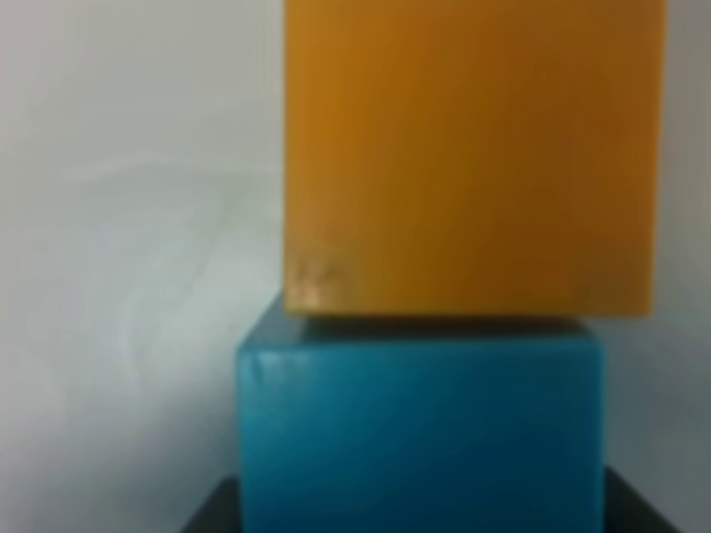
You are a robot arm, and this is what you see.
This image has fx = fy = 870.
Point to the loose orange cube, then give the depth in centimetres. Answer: (473, 122), 9.3 centimetres
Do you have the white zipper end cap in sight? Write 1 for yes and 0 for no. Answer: 0
